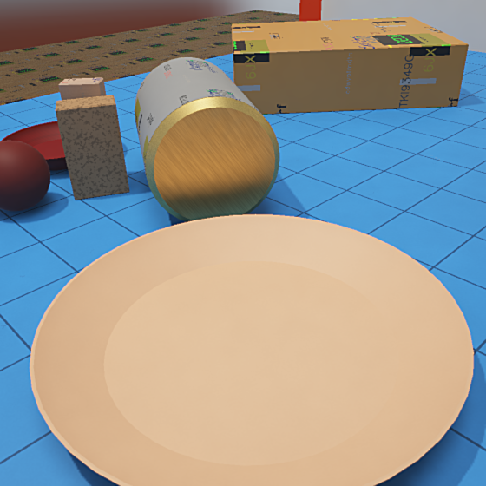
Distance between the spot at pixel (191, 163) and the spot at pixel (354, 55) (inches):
9.8
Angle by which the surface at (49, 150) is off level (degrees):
0
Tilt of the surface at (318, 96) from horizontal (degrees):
90
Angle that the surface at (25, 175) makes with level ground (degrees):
73
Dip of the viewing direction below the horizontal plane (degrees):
31
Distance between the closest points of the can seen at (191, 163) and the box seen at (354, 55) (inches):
3.7
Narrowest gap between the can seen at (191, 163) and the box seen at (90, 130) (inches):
0.4
